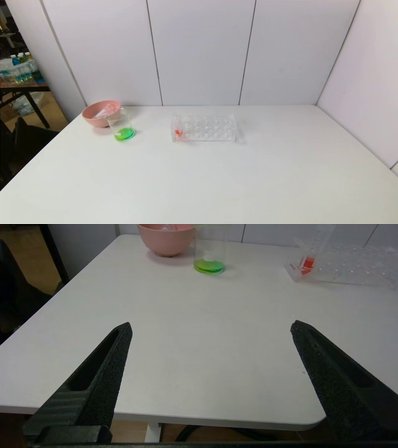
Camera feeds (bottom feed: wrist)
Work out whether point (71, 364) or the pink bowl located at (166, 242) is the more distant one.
That would be the pink bowl located at (166, 242).
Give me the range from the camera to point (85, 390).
Depth: 2.9 inches.
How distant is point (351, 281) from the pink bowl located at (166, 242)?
It's about 17.8 inches.
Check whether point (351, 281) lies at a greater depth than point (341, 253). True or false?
False
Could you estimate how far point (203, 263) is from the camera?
It's roughly 18.4 inches from the lens.
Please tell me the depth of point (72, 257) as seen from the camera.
Estimated at 28.6 inches.
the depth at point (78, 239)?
26.7 inches, roughly.
